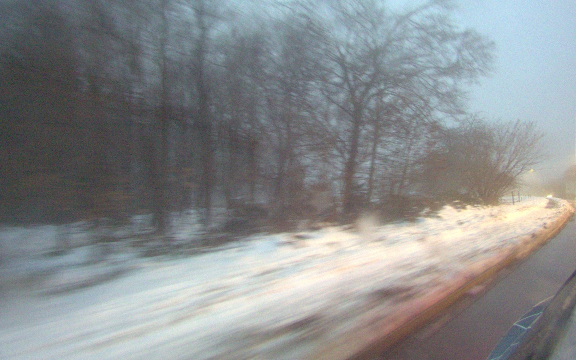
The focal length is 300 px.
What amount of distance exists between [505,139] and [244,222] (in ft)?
66.8

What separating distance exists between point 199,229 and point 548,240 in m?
11.3

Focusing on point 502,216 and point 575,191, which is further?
point 575,191

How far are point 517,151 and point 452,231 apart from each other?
12074mm

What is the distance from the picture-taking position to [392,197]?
38.2 feet

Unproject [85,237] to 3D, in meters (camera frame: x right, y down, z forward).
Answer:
(-8.06, 2.37, 12.06)

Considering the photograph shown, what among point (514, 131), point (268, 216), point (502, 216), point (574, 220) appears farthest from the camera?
point (514, 131)

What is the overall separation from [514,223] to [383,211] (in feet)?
14.5

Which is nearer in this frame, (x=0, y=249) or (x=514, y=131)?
(x=0, y=249)

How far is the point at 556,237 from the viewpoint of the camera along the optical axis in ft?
26.4

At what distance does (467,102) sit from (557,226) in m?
10.0

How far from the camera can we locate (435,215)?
10.2m

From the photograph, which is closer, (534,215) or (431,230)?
(431,230)

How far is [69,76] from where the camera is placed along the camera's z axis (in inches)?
105

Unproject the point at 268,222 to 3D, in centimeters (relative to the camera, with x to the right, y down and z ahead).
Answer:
(-37, 107, 723)

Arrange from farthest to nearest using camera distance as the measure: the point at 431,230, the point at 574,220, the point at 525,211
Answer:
1. the point at 525,211
2. the point at 574,220
3. the point at 431,230

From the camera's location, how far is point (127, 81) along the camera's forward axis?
10.3 ft

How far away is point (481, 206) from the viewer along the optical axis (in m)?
14.0

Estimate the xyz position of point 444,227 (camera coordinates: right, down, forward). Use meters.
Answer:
(4.46, 1.37, 8.27)

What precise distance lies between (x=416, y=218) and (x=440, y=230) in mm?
2030

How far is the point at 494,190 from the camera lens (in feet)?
60.5

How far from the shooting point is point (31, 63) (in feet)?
8.75

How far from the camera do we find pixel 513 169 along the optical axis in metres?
17.6
